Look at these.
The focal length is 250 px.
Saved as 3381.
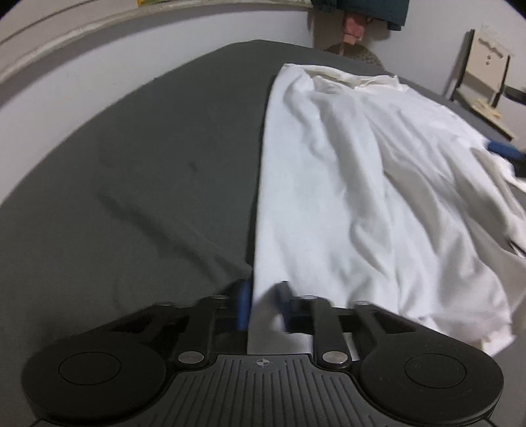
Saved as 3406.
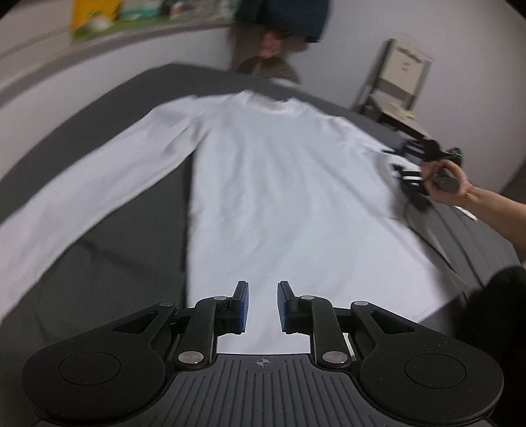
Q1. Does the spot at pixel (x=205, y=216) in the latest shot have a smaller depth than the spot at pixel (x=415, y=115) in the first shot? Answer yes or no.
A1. yes

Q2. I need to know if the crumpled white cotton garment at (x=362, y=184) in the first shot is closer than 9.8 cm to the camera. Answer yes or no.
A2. no

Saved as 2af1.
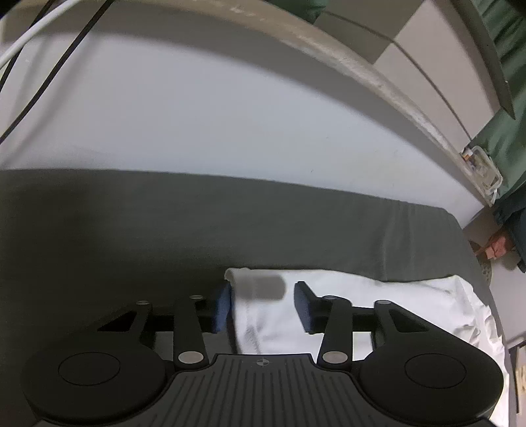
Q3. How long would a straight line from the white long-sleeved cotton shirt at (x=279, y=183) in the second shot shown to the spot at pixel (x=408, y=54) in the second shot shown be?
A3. 191 cm

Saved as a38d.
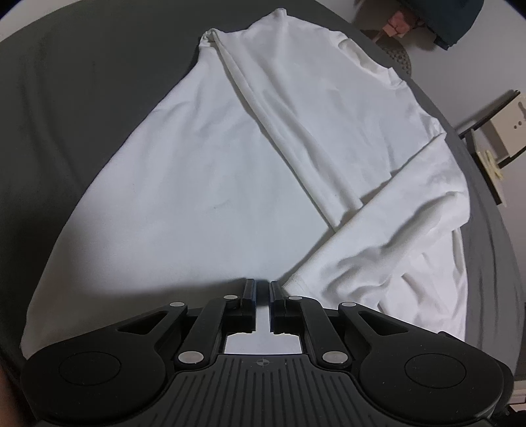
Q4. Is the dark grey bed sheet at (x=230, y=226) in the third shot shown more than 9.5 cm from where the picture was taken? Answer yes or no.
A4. yes

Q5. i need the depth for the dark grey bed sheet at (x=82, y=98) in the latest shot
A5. 14 cm

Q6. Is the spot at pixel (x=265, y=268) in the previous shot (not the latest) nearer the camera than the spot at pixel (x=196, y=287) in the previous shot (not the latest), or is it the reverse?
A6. the spot at pixel (x=196, y=287) in the previous shot (not the latest)

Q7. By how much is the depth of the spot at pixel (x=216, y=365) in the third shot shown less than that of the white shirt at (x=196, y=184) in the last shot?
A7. 11 cm

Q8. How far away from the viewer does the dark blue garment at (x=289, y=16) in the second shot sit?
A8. 102 cm

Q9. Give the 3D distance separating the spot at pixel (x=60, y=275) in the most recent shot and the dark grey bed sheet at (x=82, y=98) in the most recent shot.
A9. 14 cm

